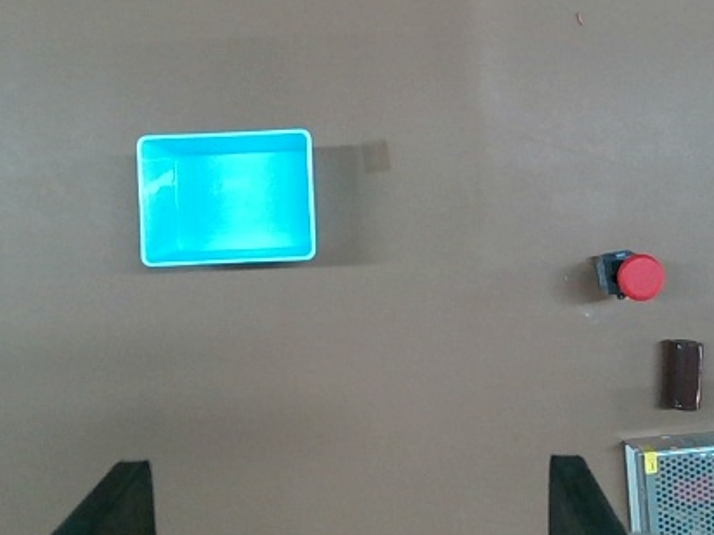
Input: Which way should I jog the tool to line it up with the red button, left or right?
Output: right
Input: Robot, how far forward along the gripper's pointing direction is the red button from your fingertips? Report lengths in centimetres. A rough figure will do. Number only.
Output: 39
